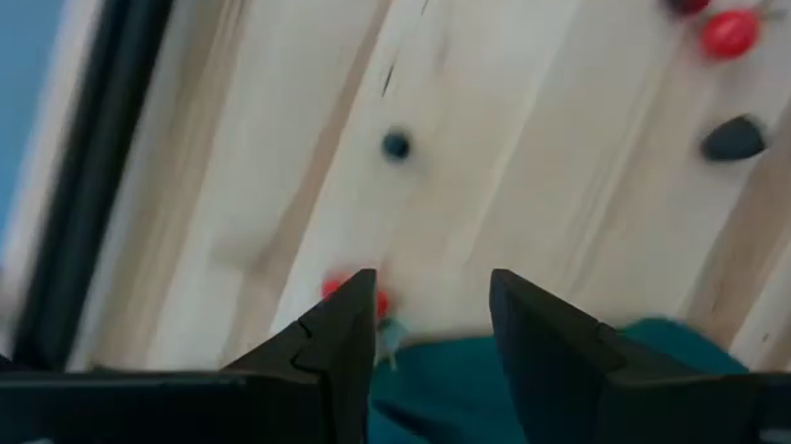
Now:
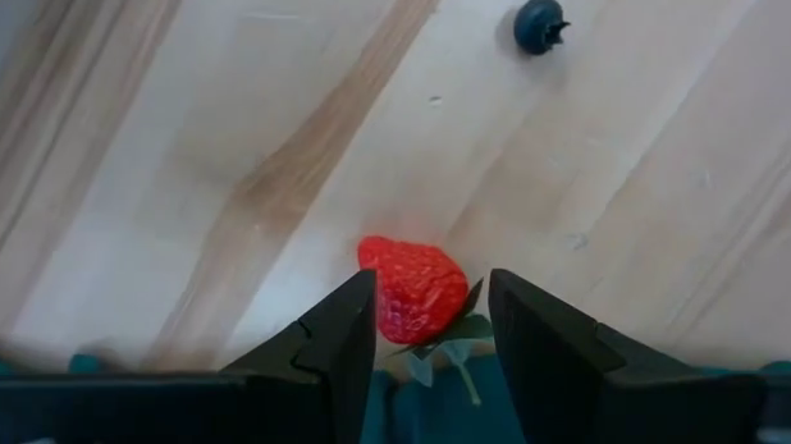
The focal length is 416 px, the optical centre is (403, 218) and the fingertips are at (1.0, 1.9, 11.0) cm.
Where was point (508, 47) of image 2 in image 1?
[387, 156]
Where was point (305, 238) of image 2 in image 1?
[291, 290]
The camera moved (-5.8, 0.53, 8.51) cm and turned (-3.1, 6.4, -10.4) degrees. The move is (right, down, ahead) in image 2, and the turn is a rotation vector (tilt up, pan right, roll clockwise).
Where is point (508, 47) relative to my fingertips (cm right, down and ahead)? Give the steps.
Match in image 1: (387, 156)
Lens distortion: small
With the camera's turn undone = (387, 156) rotated by (3.1, -6.4, 10.4) degrees = (354, 126)
Disparity in x = 354 - 508 = -154 px
Pixels from centre = 354 - 403 = -49 px
Depth = (focal length × move right - pixels from centre × move ahead) / disparity = (416 × (-5.8) - (-49) × 8.51) / (-154) = (-2412.8 - (-416.99)) / (-154) = -1995.81 / (-154) = 13.0 cm
Right of the camera = (x - centre x) × depth / focal length = (508 - 403) × 13.0 / 416 = 3.3 cm
Down from the camera = (y - centre y) × depth / focal length = (47 - 218) × 13.0 / 416 = -5.3 cm
From the fingertips = (right, down, depth) - fingertips = (3.3, -5.3, 13.0) - (1.0, 1.9, 11.0) = (2.3, -7.2, 2.0) cm
Between the fingers? no
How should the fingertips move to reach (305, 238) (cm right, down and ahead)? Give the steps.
Match in image 1: (291, 290)
Lens distortion: small
With the camera's turn undone = (291, 290) rotated by (3.1, -6.4, 10.4) degrees = (231, 243)
Disparity in x = 231 - 305 = -74 px
Pixels from centre = 231 - 403 = -172 px
Depth = (focal length × move right - pixels from centre × move ahead) / disparity = (416 × (-5.8) - (-172) × 8.51) / (-74) = (-2412.8 - (-1463.72)) / (-74) = -949.08 / (-74) = 12.8 cm
Right of the camera = (x - centre x) × depth / focal length = (305 - 403) × 12.8 / 416 = -3.0 cm
Down from the camera = (y - centre y) × depth / focal length = (238 - 218) × 12.8 / 416 = 0.6 cm
From the fingertips = (right, down, depth) - fingertips = (-3.0, 0.6, 12.8) - (1.0, 1.9, 11.0) = (-4.0, -1.3, 1.8) cm
Between the fingers? no
